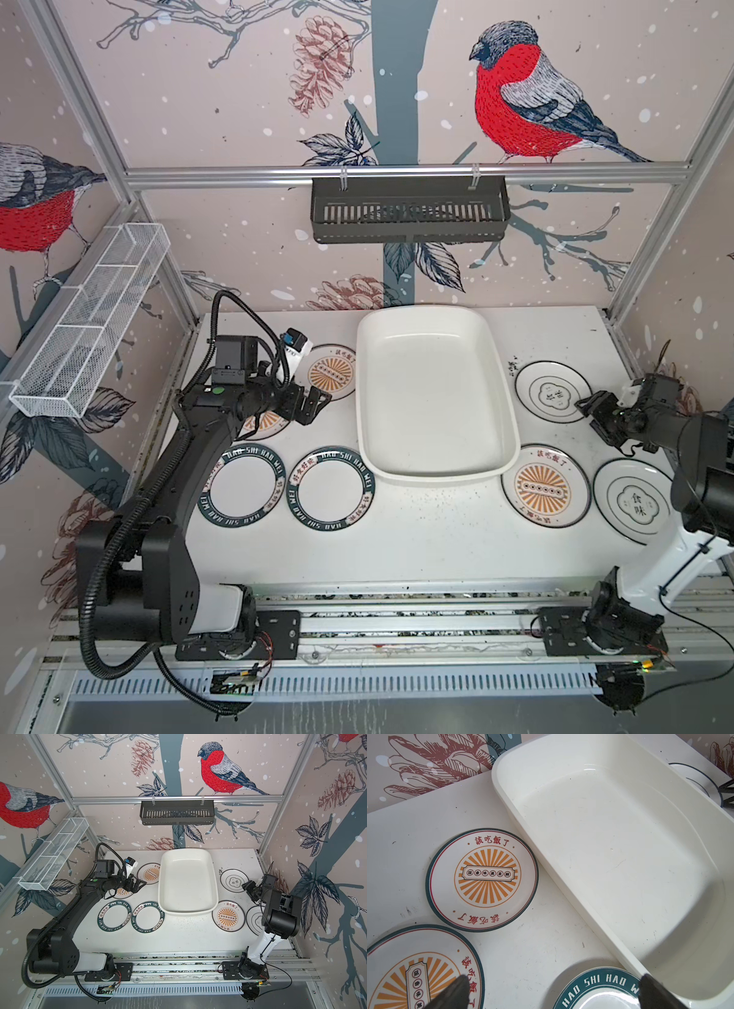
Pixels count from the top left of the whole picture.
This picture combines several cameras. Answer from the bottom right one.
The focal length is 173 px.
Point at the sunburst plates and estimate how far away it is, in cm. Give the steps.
Location: (482, 879)
Endpoints: (426, 880), (537, 880)
Size in the image = 537 - 426 = 111 px
Actual size ≈ 18.0 cm
Distance = focal length × actual size / size in the image = 173 × 18.0 / 111 = 28.1 cm
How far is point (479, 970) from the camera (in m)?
0.24
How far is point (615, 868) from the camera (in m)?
0.34
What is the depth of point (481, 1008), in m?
0.22
